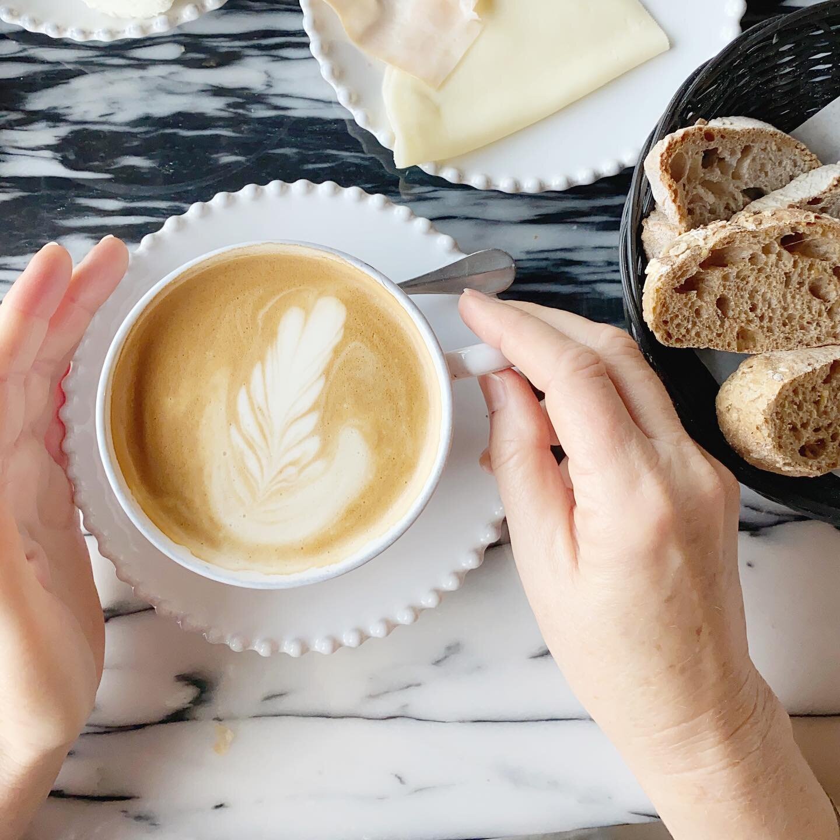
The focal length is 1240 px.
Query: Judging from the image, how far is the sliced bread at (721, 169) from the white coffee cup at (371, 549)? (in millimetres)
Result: Straight line: 183 millimetres.
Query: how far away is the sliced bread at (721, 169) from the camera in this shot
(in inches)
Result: About 17.3 inches.
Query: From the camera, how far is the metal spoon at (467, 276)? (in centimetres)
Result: It's about 44.0 centimetres away.
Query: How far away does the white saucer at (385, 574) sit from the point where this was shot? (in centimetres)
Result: It's about 43.8 centimetres away.
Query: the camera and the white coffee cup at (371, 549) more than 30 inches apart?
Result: no
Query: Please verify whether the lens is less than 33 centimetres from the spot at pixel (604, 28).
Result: no
